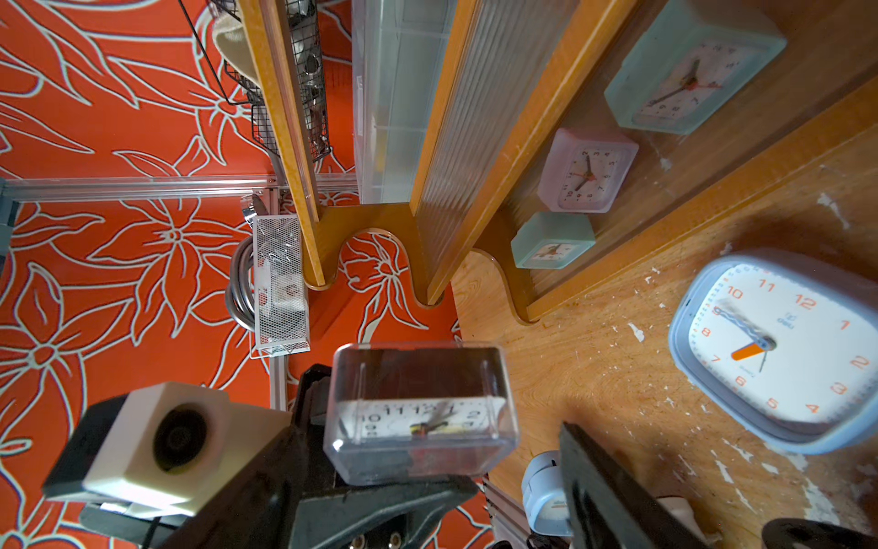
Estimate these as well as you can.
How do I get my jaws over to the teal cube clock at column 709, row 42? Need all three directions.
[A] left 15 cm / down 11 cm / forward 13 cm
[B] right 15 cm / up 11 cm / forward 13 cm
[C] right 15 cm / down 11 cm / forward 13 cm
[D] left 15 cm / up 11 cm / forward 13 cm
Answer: [B]
